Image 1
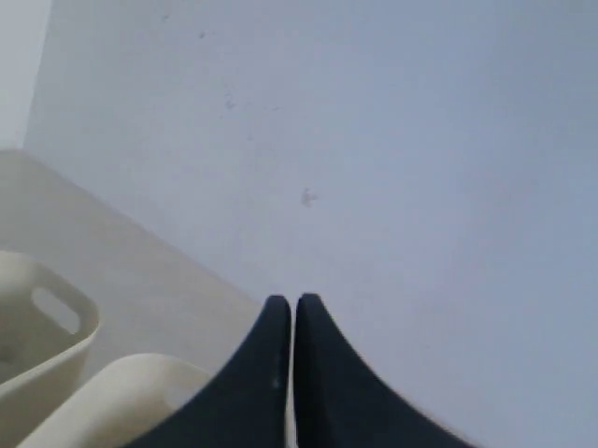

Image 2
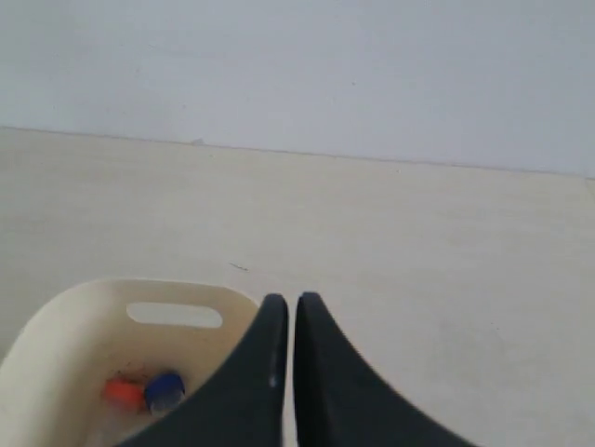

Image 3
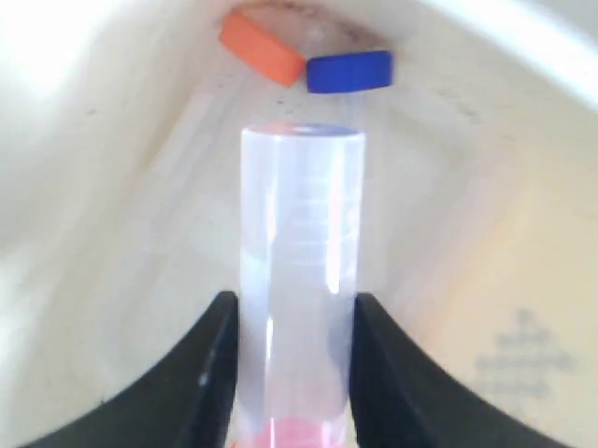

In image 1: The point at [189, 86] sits 85.1 cm from the camera.
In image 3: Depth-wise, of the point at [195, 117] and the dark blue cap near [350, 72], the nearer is the dark blue cap near [350, 72].
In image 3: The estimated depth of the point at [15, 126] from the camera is 20.2 cm.
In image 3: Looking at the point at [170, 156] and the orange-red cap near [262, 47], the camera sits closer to the orange-red cap near [262, 47].
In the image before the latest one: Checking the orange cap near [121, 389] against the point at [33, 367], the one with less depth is the point at [33, 367].
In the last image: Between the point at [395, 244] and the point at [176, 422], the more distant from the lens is the point at [395, 244].
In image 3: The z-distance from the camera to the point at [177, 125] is 20.4 cm.
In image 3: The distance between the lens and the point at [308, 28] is 18.7 cm.
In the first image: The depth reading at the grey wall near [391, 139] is 69.5 cm.
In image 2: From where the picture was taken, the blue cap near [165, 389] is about 40.9 cm away.
